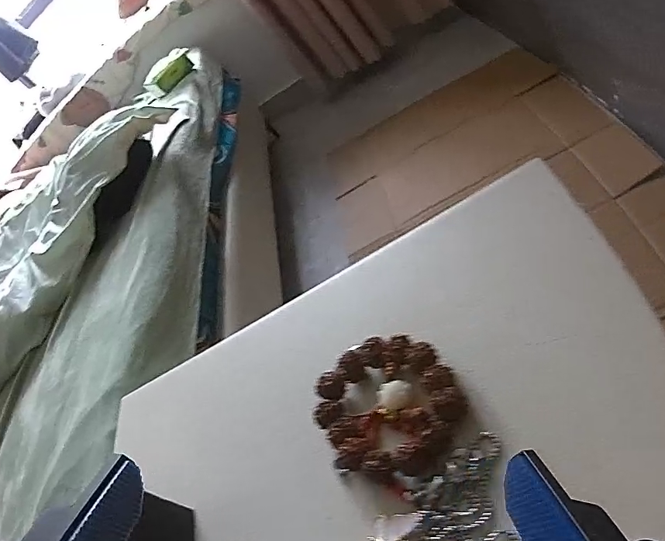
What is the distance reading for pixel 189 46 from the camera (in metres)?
1.56

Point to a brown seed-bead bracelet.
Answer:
(389, 407)

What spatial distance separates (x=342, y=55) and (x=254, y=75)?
1.179 ft

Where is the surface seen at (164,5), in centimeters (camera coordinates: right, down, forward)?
(-59.8, -99.1, 148.2)

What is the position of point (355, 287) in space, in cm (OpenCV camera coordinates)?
(1.7, 1.2, 34.9)

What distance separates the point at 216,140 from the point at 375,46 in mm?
747

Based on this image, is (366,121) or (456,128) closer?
(456,128)

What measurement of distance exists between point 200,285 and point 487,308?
0.54 m

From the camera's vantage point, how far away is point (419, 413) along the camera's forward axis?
235 millimetres

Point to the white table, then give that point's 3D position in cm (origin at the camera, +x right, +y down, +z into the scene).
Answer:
(553,310), at (12.2, 2.0, 24.3)

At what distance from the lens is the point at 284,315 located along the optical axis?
37.8cm

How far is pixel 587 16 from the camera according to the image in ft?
2.35

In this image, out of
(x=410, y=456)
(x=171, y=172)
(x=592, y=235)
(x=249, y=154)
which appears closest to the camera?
(x=410, y=456)

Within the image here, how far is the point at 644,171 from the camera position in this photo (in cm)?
75.7

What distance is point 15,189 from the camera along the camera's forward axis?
1.66m

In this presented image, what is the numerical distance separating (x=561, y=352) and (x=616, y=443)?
0.192 ft

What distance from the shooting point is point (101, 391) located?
485 millimetres

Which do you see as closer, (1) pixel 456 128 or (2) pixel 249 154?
(1) pixel 456 128

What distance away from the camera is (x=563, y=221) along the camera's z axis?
271 millimetres
